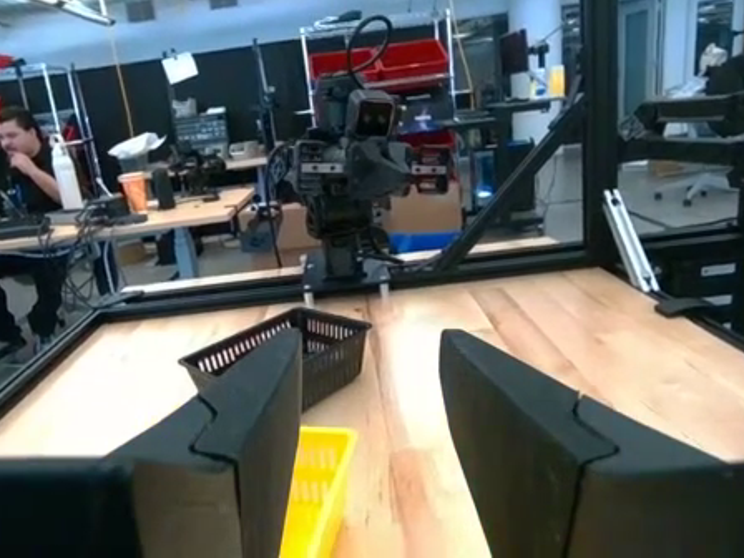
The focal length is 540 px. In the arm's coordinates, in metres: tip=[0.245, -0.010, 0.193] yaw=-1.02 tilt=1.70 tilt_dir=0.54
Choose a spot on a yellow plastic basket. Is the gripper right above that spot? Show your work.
Yellow plastic basket: at (326, 444)
Spot straight below the gripper: below the image
Offset right in the image ≈ -0.024 m
Offset up in the image ≈ 0.212 m
Image right, in the arm's axes = (cos(yaw), sin(yaw)) = (cos(-1.02), sin(-1.02)) = (0.523, -0.852)
Image up, in the arm's axes = (-sin(yaw), cos(yaw)) = (0.852, 0.523)
Move = offset right × image right + offset up × image up = -0.024 × (0.523, -0.852) + 0.212 × (0.852, 0.523) = (0.168, 0.131) m
Target = tip + move = (0.245, -0.010) + (0.168, 0.131) = (0.413, 0.121) m
Length of the move = √(0.168² + 0.131²) = 0.213 m
Lined up (within 0.02 m)? 0.213 ≥ 0.02, so no
